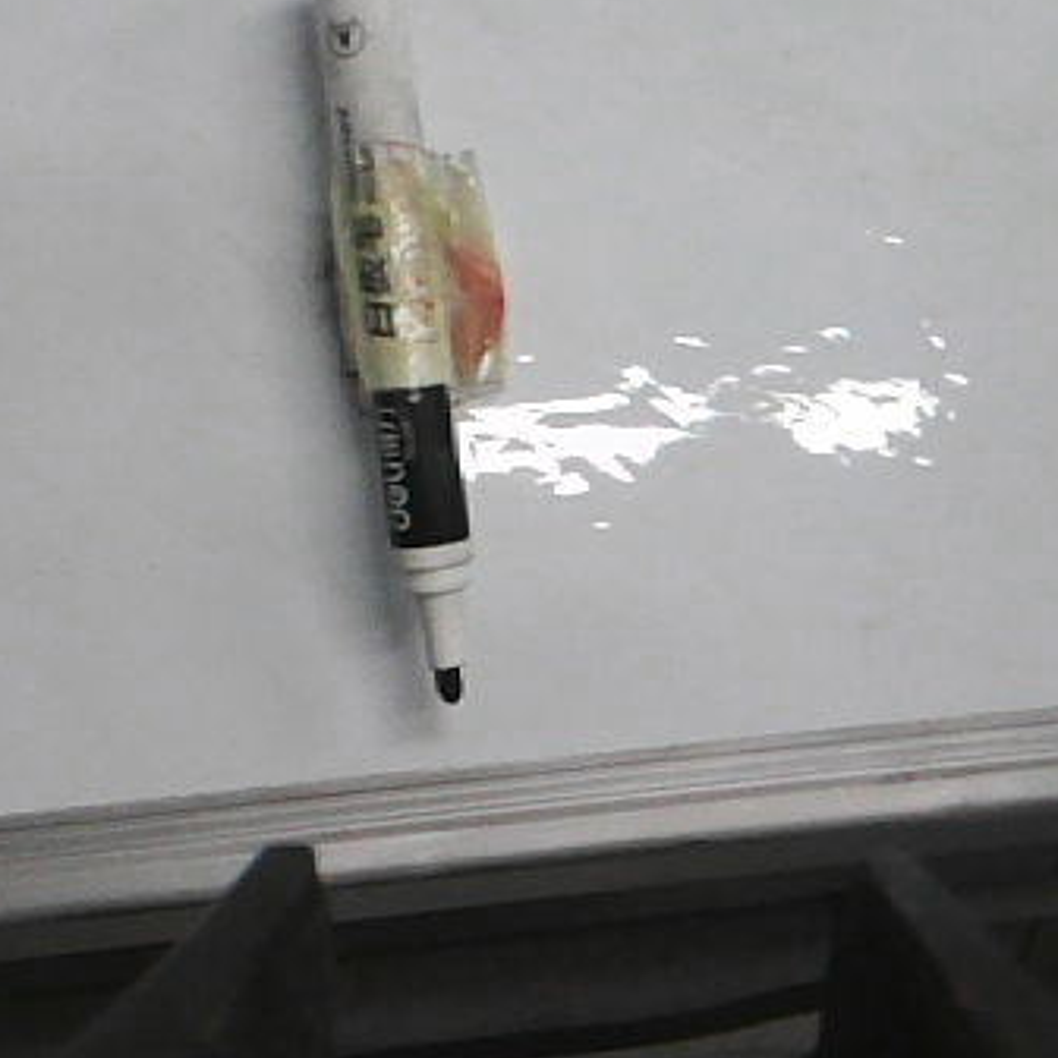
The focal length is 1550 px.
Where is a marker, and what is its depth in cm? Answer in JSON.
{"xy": [388, 262], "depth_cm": 25.8}
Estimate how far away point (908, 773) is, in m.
0.31
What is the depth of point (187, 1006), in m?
0.09
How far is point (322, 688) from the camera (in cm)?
28.9
